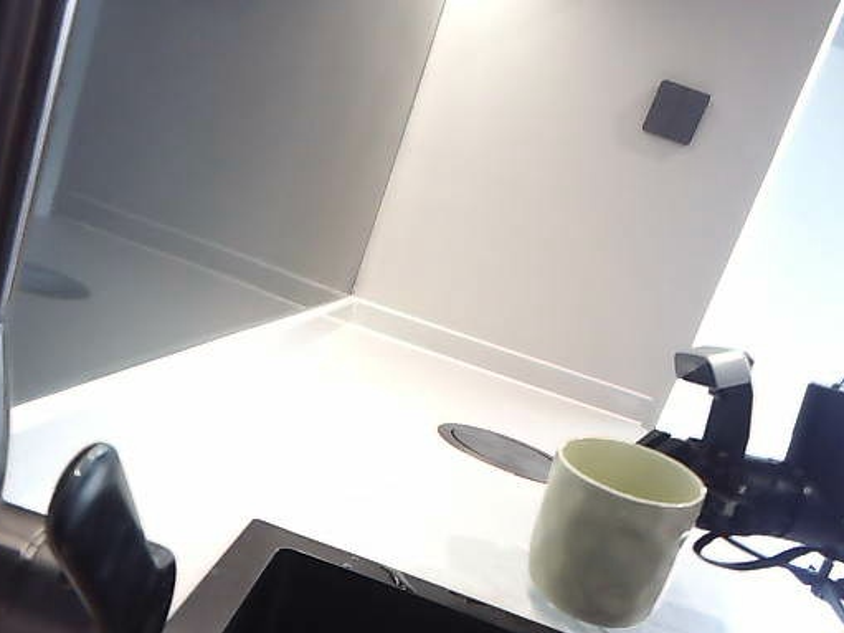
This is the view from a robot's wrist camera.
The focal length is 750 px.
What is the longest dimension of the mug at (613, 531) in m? 0.125 m.
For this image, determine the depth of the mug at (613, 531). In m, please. 0.447 m.
